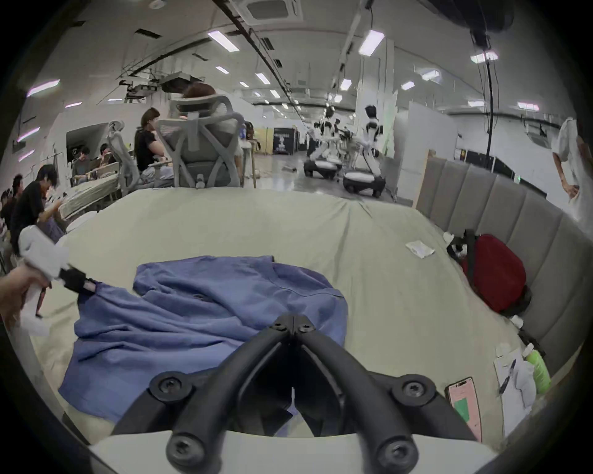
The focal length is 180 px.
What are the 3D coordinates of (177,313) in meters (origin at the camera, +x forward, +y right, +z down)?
(0.250, -0.215, 0.137)

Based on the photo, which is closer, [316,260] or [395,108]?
[316,260]

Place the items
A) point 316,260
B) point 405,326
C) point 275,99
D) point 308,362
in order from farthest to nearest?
point 275,99 → point 316,260 → point 405,326 → point 308,362

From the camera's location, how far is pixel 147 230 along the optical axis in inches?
19.33

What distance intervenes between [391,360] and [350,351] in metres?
0.075

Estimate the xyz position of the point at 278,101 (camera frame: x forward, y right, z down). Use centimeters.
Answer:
(579.5, -75.5, -559.3)

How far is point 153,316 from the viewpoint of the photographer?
0.229 metres

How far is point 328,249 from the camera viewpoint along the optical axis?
48.0 cm

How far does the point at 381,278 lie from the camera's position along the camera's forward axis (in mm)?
384

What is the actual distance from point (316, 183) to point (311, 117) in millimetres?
4771

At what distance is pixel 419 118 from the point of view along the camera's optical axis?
6.255 feet

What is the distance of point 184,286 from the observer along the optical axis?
0.979 feet

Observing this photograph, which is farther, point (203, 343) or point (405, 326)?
point (405, 326)

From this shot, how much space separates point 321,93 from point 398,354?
26.364 feet

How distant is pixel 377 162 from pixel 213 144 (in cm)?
265.1

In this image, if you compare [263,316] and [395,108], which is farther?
[395,108]

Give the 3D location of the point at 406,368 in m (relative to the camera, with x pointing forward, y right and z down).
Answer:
(0.195, 0.180, 0.214)

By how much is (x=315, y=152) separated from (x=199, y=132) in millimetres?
3101

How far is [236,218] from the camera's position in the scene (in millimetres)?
613

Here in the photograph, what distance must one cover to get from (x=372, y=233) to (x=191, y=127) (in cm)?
94.7

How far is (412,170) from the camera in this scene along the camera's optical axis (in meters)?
2.389

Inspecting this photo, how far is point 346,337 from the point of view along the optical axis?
257 mm

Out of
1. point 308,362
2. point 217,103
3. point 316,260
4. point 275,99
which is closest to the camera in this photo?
point 308,362
